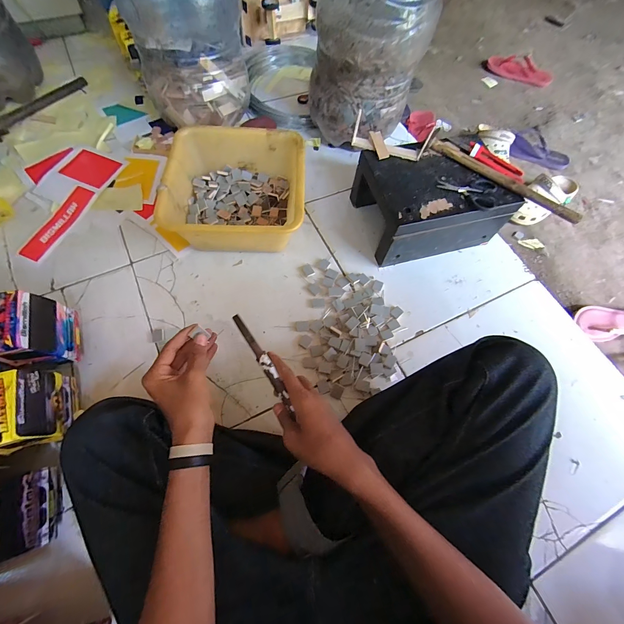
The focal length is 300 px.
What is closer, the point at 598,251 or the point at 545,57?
the point at 598,251

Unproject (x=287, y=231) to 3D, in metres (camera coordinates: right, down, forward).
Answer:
(-0.044, -0.146, 0.548)

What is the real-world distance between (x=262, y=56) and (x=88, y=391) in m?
0.992

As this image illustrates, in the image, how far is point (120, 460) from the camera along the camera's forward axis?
38.3 cm

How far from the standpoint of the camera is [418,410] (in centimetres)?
40.8

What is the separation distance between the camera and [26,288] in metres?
0.589

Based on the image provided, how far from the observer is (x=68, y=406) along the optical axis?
0.483 metres

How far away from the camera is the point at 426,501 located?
367 mm

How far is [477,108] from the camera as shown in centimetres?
116.6

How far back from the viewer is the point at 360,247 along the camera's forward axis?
0.680m

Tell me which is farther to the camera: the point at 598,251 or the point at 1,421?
the point at 598,251

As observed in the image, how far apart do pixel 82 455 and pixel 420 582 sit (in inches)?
16.27

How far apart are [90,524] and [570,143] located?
5.177 feet

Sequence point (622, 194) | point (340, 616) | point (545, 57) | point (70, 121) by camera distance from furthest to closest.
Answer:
point (545, 57) → point (622, 194) → point (70, 121) → point (340, 616)

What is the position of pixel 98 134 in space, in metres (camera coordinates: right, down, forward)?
(-0.539, -0.449, 0.764)

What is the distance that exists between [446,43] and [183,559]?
1.902 metres

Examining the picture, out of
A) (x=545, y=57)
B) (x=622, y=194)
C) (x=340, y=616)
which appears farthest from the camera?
(x=545, y=57)

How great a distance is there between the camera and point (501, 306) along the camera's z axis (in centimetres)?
64.1

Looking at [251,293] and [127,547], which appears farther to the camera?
[251,293]

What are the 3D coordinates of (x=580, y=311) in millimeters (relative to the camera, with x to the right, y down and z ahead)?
(649, -1, 730)

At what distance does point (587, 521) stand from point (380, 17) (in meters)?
0.916

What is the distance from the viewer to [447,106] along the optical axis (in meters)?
1.135

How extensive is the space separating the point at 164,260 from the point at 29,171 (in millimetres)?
410
